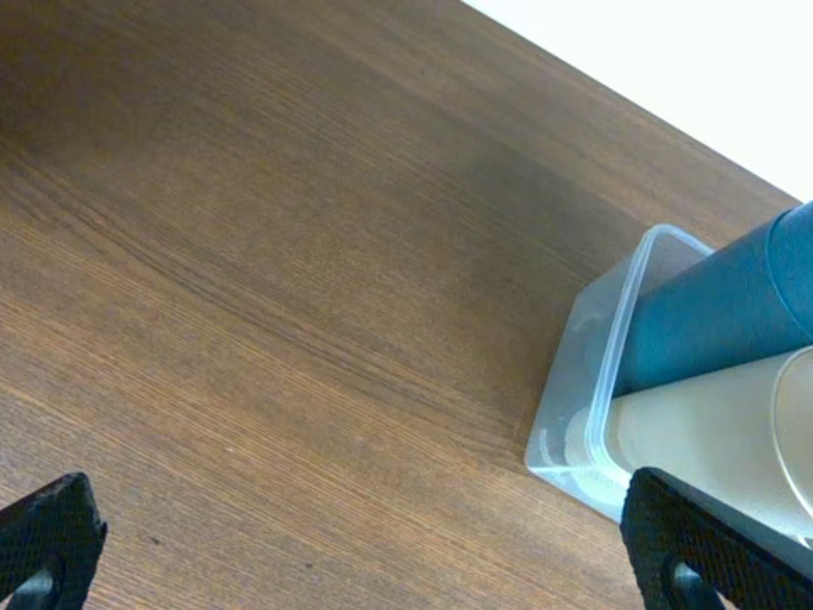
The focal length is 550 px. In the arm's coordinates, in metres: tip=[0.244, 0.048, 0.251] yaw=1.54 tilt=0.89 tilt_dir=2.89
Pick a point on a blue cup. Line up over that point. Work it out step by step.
Blue cup: pixel (800, 287)
Going straight down, the gripper lands at: (247, 527)
Error right in the picture ≈ 0.243 m
Error up in the picture ≈ 0.108 m
Picture right, in the arm's axes = (cos(yaw), sin(yaw)) = (cos(1.54), sin(1.54)) = (0.031, 1.000)
Picture up, in the arm's axes = (-sin(yaw), cos(yaw)) = (-1.000, 0.031)
Move = error right · picture right + error up · picture up = 0.243 · (0.031, 1.000) + 0.108 · (-1.000, 0.031) = (-0.100, 0.246) m
Target = tip + move = (0.244, 0.048) + (-0.100, 0.246) = (0.144, 0.294) m
Length of the move = √((-0.100)² + 0.246²) = 0.266 m
Lined up to begin with (within 0.02 m)? 0.266 ≥ 0.02, so no
